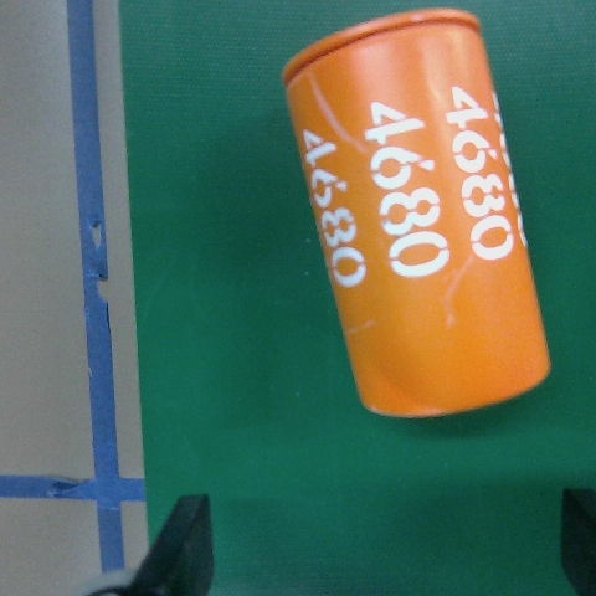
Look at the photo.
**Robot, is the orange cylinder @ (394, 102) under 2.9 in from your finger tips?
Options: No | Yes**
No

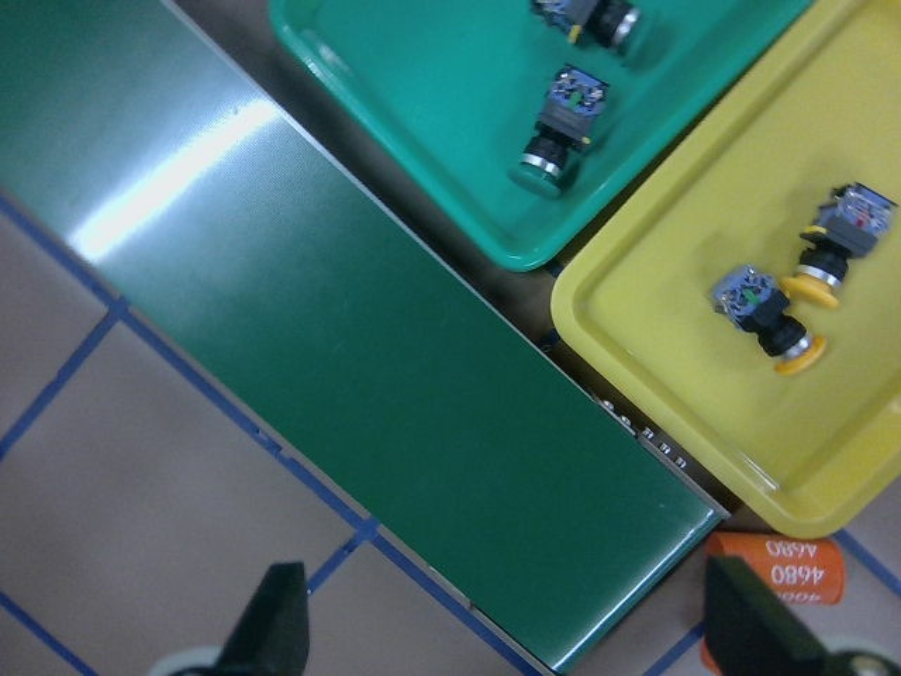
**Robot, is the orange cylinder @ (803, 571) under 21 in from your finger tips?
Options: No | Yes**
Yes

